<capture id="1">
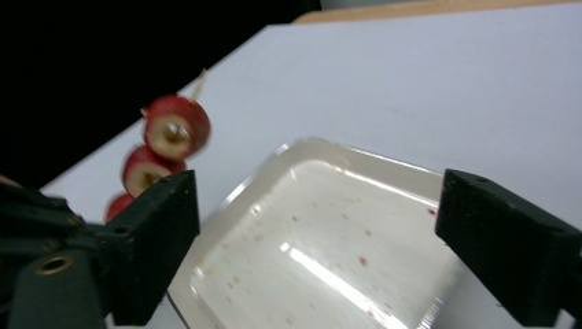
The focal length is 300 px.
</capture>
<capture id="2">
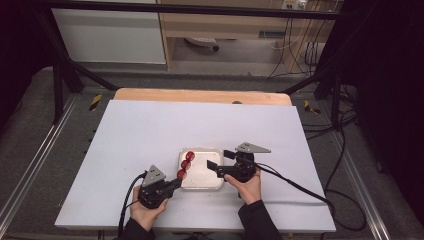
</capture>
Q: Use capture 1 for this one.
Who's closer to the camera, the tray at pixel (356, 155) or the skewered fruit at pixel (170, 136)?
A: the skewered fruit
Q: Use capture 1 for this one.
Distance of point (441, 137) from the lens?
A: 8.3 in
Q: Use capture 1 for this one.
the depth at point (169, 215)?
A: 3.2 in
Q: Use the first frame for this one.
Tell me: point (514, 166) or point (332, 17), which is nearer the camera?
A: point (514, 166)
